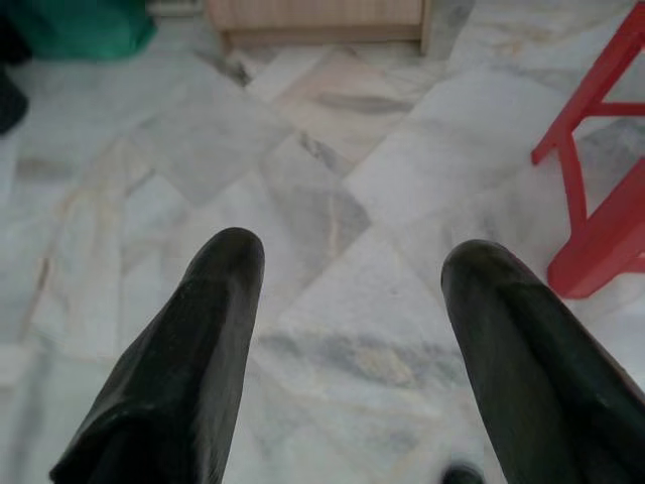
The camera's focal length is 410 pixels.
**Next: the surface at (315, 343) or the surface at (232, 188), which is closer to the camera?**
the surface at (315, 343)

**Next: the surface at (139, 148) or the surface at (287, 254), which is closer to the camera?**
the surface at (287, 254)

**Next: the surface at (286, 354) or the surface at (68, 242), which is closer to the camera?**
the surface at (286, 354)

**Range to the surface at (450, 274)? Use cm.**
8.8 centimetres

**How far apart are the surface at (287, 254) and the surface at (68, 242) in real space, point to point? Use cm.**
54.4 centimetres

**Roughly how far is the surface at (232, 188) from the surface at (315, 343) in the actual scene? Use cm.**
42.3 centimetres

